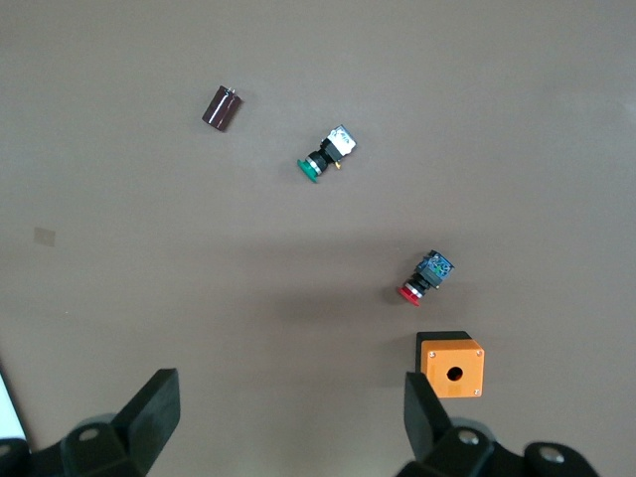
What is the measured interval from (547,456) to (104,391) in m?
0.659

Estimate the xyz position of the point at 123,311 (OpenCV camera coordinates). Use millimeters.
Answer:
(-294, 107, 570)

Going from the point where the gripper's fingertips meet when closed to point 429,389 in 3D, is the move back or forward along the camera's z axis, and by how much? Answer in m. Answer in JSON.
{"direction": "back", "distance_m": 0.034}

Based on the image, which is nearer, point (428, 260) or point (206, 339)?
point (428, 260)

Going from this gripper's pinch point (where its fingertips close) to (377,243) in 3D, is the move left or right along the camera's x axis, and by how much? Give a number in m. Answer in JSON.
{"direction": "right", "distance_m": 0.092}

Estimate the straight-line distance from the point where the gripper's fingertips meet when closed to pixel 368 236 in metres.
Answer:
0.401

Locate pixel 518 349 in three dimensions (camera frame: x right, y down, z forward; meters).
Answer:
(0.301, 0.167, 0.582)

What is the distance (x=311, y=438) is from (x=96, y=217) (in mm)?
467

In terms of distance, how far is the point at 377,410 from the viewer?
0.599m

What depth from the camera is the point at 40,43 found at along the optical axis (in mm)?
506

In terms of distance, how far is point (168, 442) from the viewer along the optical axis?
60.8 centimetres

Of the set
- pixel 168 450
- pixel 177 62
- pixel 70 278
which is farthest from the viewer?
pixel 168 450

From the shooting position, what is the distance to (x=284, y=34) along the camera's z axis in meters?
0.504

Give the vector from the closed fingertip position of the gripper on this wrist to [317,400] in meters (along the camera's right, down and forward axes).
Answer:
(0.006, 0.190, 0.432)

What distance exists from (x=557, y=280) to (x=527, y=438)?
262 mm

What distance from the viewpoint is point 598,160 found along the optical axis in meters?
0.534

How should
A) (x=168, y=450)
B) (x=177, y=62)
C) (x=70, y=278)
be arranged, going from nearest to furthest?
(x=177, y=62) → (x=70, y=278) → (x=168, y=450)

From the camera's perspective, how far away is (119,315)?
57.1 cm

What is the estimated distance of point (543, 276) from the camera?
563 mm

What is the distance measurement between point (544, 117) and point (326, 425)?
21.84 inches

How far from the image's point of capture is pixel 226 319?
0.573 meters

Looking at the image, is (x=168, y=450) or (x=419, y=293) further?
(x=168, y=450)

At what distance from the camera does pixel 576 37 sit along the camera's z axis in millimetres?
506

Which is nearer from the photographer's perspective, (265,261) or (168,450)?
(265,261)

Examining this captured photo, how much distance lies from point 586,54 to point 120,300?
0.738 metres

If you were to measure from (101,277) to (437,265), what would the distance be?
48.5cm

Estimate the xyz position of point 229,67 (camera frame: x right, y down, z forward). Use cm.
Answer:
(-12.2, -23.1, 51.1)
